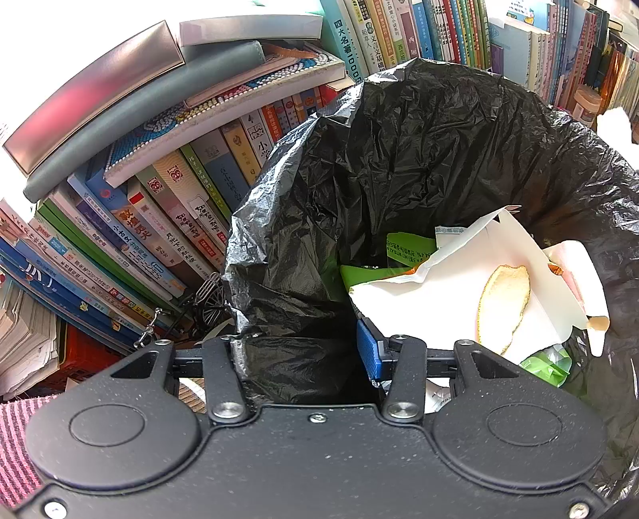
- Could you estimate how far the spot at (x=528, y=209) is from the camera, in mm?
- 214 mm
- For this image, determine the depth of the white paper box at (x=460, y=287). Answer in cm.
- 19.8 cm
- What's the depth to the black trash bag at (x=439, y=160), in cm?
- 22.0 cm
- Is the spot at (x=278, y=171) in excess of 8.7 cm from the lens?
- Yes
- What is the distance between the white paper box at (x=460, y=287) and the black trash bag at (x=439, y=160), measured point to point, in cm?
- 10.1 cm
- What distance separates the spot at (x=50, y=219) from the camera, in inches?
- 7.1 in
